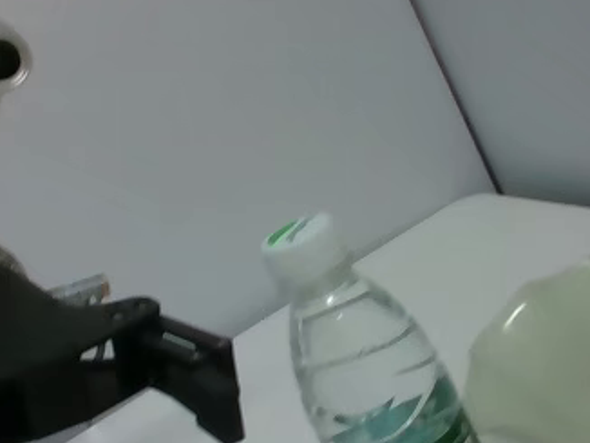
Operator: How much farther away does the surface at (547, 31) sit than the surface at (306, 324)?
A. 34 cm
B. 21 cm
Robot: A
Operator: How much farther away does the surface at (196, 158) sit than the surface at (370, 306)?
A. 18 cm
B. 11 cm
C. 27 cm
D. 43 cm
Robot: D
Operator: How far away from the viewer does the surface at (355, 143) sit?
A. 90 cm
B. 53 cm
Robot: A
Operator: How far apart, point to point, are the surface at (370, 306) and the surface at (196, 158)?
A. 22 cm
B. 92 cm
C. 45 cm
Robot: C
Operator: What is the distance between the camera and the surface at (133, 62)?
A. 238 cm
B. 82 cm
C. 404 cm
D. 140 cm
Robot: B
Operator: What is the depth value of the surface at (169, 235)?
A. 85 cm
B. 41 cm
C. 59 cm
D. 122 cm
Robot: A
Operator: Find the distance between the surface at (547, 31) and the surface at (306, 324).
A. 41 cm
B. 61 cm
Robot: A
